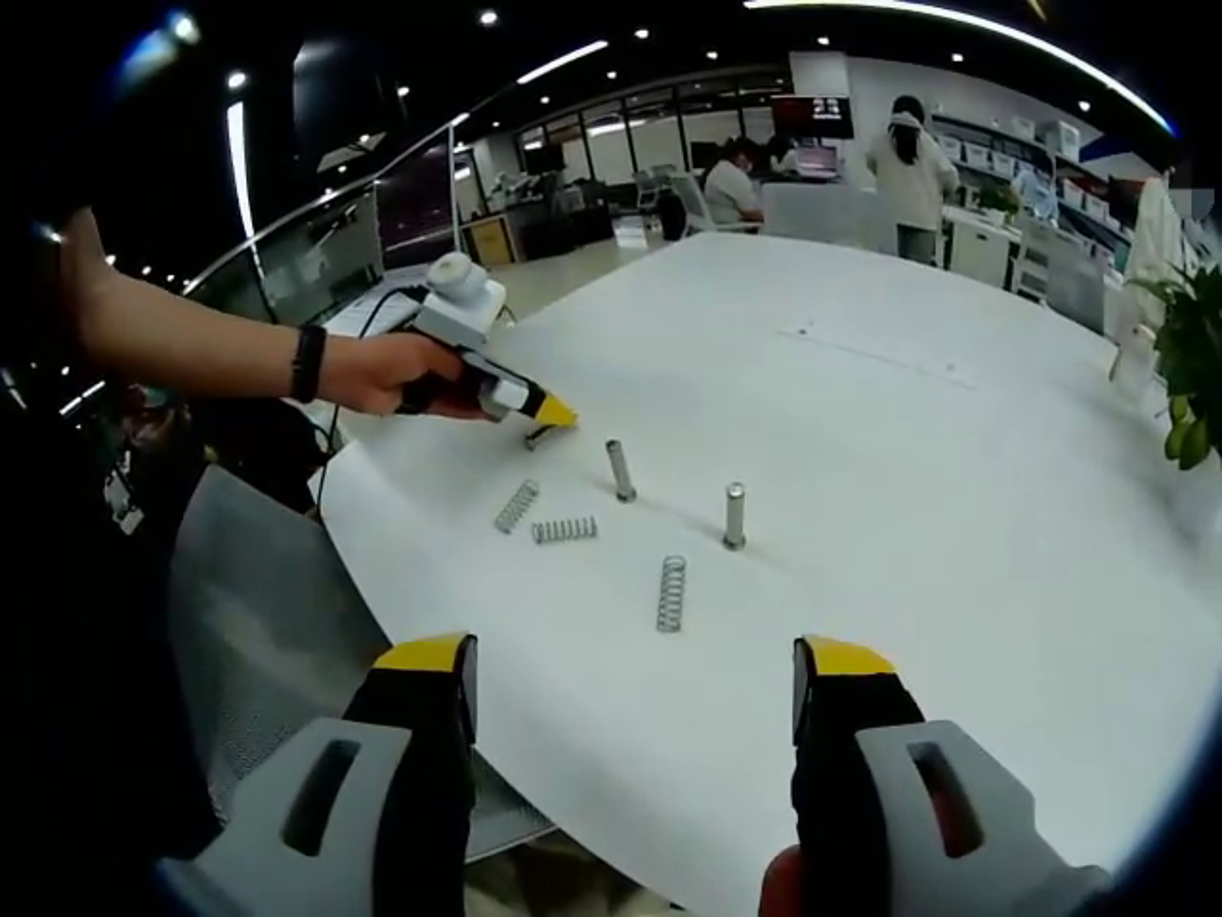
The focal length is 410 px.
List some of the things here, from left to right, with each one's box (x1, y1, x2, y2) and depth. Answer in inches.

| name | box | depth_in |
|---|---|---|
| black wristband | [290, 327, 327, 403] | 9.4 |
| metal spring | [495, 480, 540, 535] | 14.4 |
| metal spring | [533, 516, 598, 544] | 12.7 |
| metal bolt | [605, 439, 638, 502] | 13.1 |
| white office chair | [634, 172, 661, 214] | 181.3 |
| metal spring | [657, 556, 685, 632] | 10.8 |
| white office chair | [670, 172, 760, 235] | 78.8 |
| metal bolt | [724, 481, 747, 550] | 10.7 |
| white office chair | [762, 181, 897, 256] | 38.4 |

